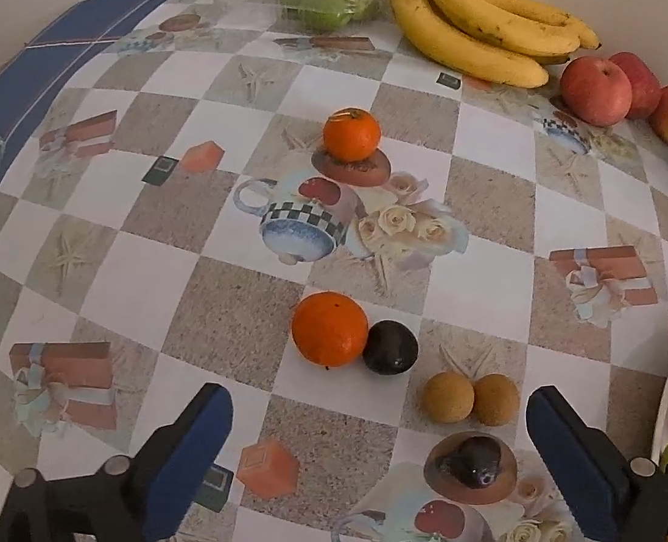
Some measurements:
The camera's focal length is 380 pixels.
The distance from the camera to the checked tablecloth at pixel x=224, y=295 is 8.1 inches.
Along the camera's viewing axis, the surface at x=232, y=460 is 6.6 inches out.
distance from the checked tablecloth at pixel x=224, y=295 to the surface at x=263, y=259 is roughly 1.2 inches
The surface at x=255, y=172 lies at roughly 9.5 inches from the camera.
